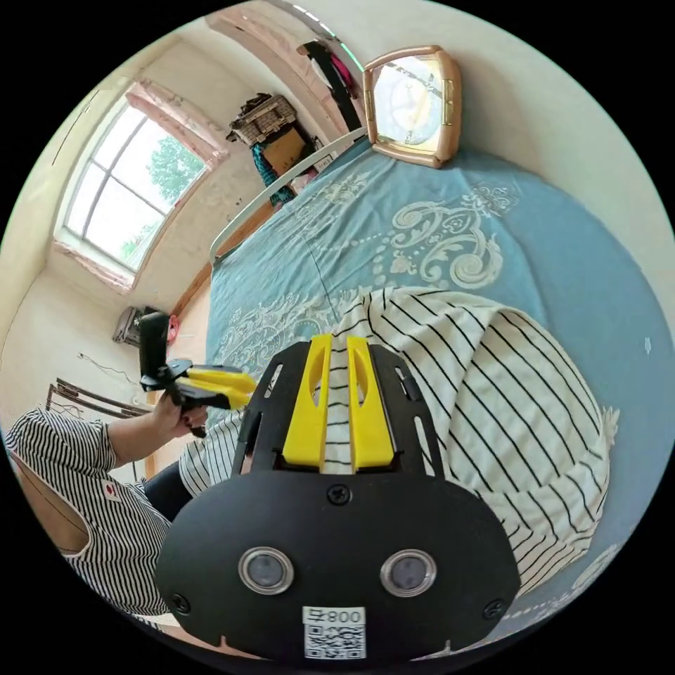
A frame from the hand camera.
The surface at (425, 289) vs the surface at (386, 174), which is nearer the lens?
The surface at (425, 289)
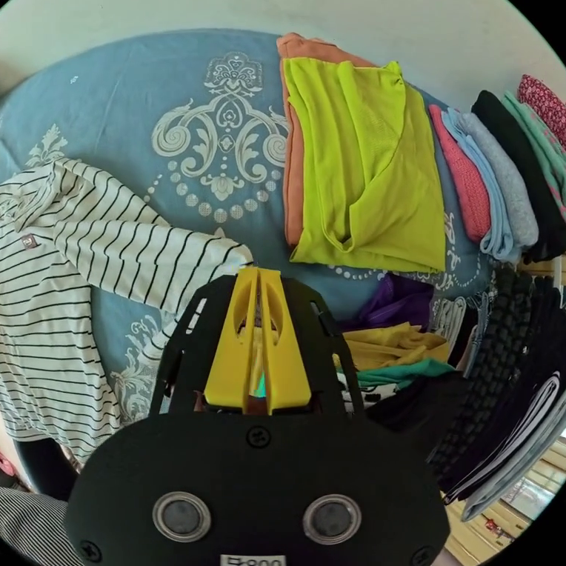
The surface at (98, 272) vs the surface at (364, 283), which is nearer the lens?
The surface at (98, 272)
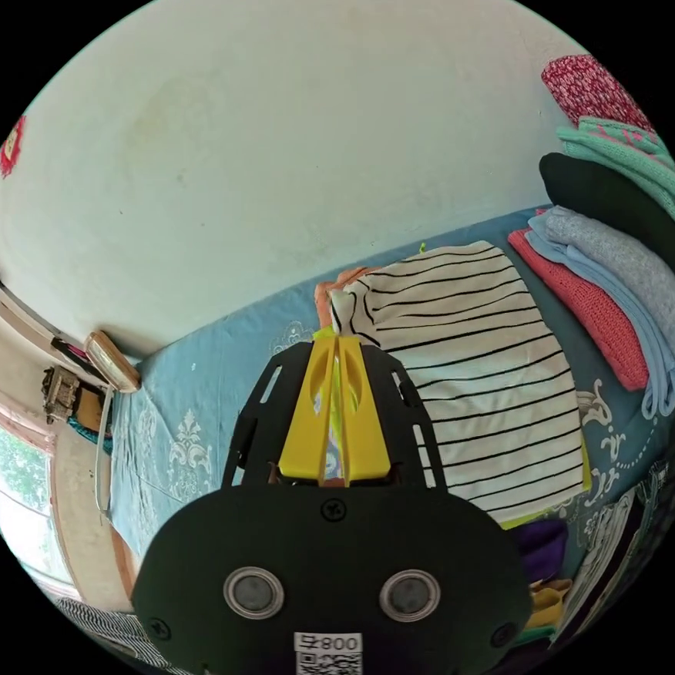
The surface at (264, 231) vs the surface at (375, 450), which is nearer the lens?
The surface at (375, 450)
